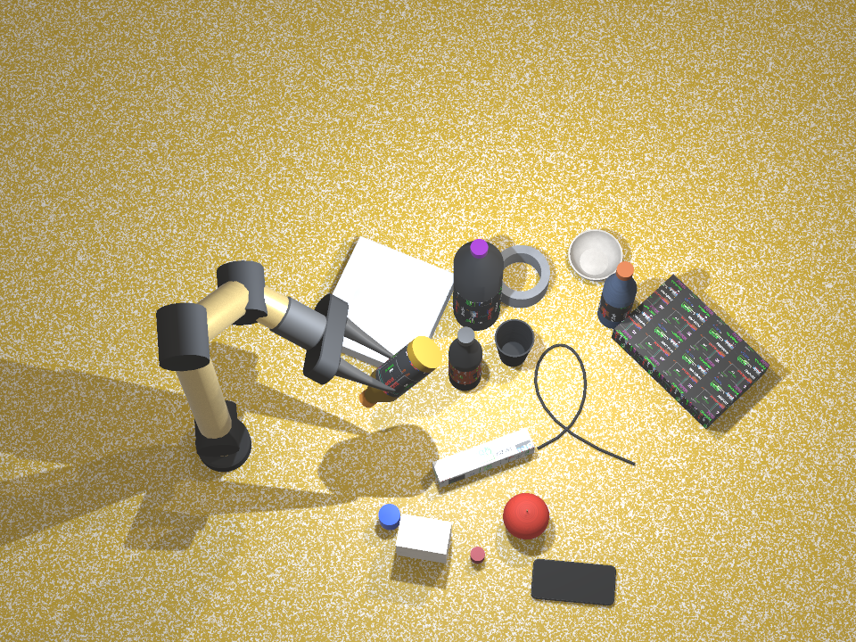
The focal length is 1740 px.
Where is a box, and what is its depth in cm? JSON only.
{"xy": [483, 457], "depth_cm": 310.5}
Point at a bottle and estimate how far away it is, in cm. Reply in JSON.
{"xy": [617, 296], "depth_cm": 308.3}
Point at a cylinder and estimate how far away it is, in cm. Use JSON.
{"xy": [477, 555], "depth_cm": 306.5}
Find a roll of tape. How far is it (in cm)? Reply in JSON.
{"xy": [532, 260], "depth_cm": 324.4}
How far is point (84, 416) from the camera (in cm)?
318.4
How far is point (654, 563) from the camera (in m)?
3.08
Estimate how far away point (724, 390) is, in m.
3.13
